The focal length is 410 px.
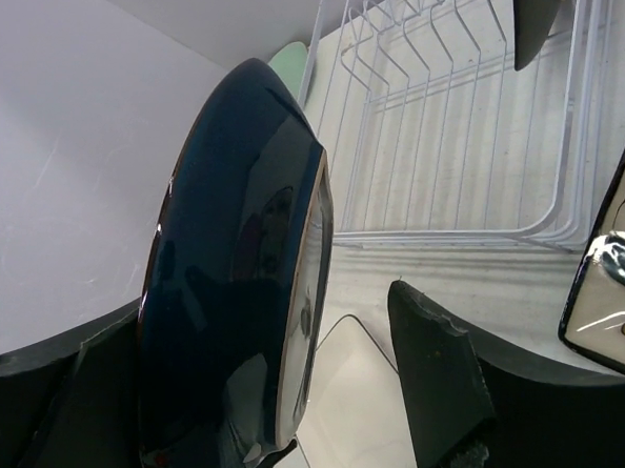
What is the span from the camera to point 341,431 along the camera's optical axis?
1.456 ft

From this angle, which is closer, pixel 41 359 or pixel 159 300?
pixel 41 359

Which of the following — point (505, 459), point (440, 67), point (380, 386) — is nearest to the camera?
point (505, 459)

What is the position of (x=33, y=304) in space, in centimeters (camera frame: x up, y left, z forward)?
(-11.5, 45.5, 65.5)

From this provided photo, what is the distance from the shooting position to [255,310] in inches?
4.35

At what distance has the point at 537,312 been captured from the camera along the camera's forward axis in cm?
33.4

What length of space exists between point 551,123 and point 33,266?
744 mm

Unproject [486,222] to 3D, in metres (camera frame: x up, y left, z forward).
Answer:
(0.011, -0.165, 0.393)

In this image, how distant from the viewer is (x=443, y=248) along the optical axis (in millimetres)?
422

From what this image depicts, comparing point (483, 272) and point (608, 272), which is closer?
point (608, 272)

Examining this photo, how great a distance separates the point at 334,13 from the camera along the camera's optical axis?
0.69 metres

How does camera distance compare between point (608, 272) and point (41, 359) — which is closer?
point (41, 359)

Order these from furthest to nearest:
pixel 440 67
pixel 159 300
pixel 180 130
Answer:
1. pixel 180 130
2. pixel 440 67
3. pixel 159 300

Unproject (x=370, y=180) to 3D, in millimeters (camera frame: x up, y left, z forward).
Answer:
(69, -75, 536)

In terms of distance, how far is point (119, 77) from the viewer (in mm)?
752

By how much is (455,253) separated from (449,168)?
0.314 feet

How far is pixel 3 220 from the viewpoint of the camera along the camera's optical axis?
63.7 cm

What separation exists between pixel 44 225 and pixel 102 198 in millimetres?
102

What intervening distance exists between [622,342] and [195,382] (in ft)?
0.97

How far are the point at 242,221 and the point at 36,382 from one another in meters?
0.06

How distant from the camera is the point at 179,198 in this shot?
0.323 feet

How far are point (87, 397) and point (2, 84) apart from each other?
771mm

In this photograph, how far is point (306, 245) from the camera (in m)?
0.13
